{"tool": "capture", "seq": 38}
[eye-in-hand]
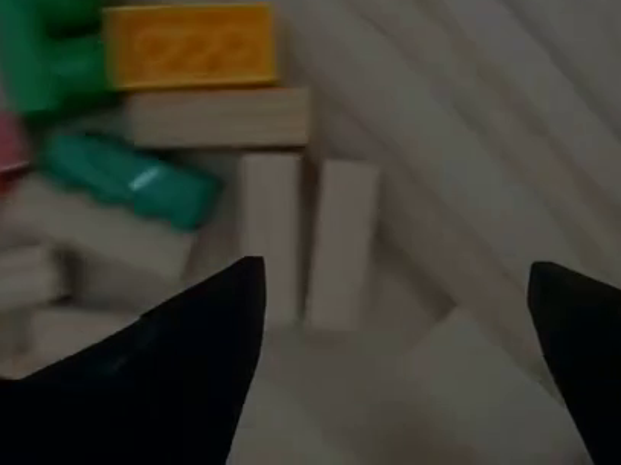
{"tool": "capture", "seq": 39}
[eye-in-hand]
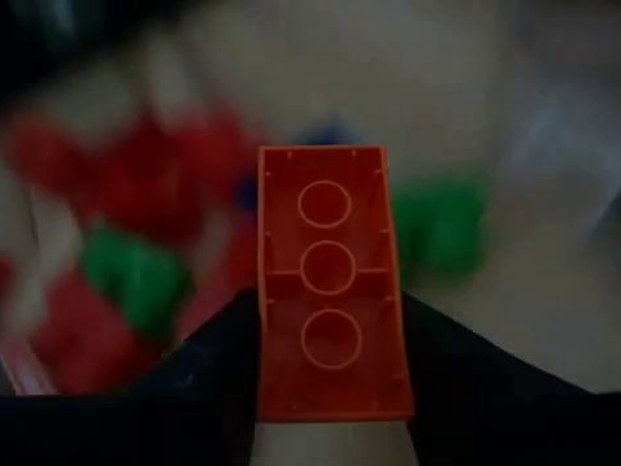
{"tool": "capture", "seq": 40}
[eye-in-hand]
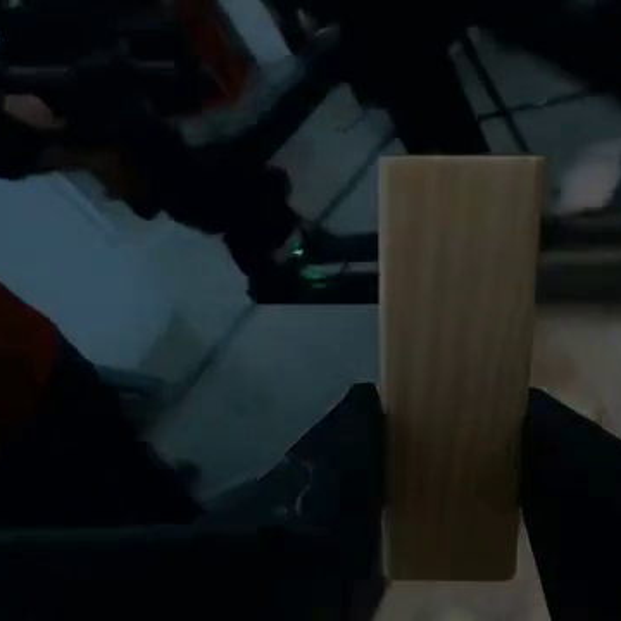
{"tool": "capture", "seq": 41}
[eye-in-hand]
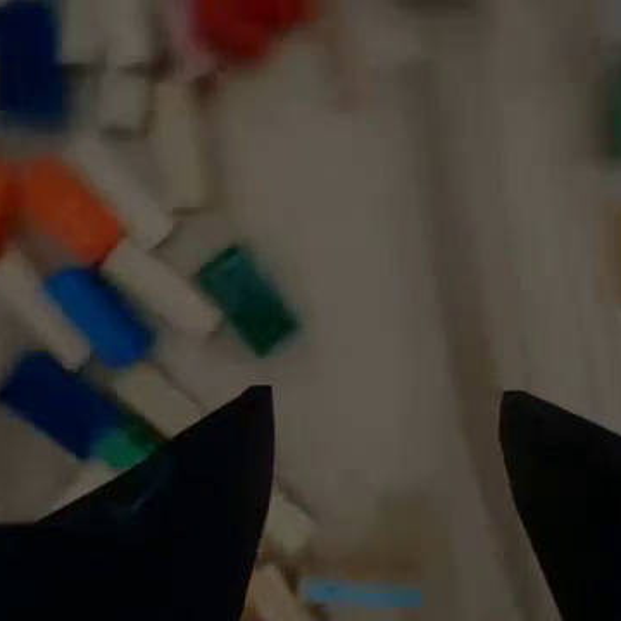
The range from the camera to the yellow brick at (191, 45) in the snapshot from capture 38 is 19.2 centimeters.
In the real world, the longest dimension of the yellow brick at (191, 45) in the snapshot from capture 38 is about 6.5 centimeters.
